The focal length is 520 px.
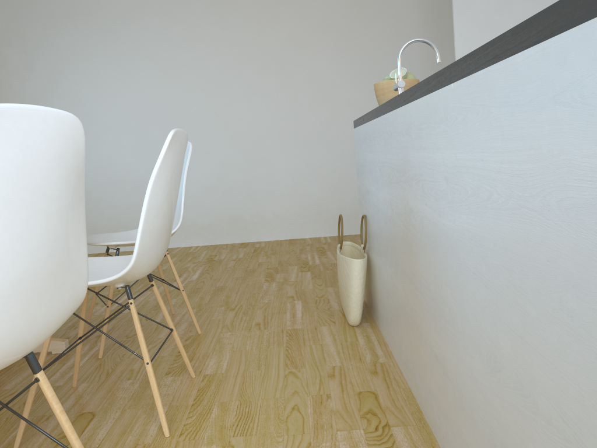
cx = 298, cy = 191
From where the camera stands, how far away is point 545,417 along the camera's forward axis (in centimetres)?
74

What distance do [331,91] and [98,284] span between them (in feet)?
12.2

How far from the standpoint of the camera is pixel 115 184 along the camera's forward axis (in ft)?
16.1

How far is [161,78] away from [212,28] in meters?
0.67

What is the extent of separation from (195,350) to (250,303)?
0.69 m

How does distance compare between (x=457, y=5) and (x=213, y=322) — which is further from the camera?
(x=457, y=5)

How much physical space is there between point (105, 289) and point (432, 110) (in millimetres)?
2877

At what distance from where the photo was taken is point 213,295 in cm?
307

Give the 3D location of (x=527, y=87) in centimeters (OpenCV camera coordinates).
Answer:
(32, -15, 72)

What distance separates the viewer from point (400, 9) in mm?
4845

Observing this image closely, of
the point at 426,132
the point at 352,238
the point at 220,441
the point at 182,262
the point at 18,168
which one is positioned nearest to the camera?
the point at 18,168

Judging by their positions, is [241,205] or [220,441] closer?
[220,441]

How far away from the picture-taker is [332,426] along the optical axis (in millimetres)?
1495

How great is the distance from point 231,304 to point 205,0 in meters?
3.15

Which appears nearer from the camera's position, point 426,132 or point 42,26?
point 426,132

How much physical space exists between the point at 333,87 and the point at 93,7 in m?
2.36

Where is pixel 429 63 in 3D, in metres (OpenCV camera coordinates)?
(1.24, -1.21, 4.89)

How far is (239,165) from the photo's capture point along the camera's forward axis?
16.2ft

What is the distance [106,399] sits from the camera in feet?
5.82

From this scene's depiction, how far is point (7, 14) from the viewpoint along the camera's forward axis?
4801mm

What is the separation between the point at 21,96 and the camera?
485 centimetres

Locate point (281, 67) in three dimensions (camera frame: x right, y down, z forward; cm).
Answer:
(-16, -117, 487)

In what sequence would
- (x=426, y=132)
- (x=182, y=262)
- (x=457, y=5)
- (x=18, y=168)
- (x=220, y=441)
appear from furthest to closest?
1. (x=182, y=262)
2. (x=457, y=5)
3. (x=220, y=441)
4. (x=426, y=132)
5. (x=18, y=168)
